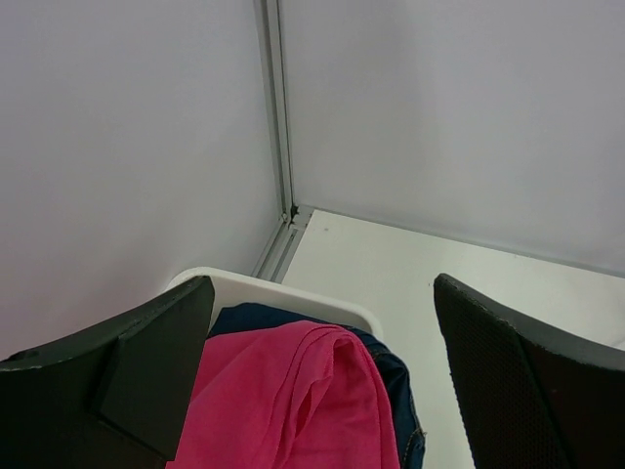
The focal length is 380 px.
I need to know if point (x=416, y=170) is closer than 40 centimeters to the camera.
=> no
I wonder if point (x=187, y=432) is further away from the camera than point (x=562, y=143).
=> no
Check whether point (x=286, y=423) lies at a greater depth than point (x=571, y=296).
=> no
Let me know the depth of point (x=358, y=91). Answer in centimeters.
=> 60.5 centimeters
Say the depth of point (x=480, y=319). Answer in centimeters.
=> 10.4 centimeters
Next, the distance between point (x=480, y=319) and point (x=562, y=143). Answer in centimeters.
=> 58.6 centimeters
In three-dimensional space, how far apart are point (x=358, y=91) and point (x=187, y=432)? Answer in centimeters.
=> 51.8 centimeters
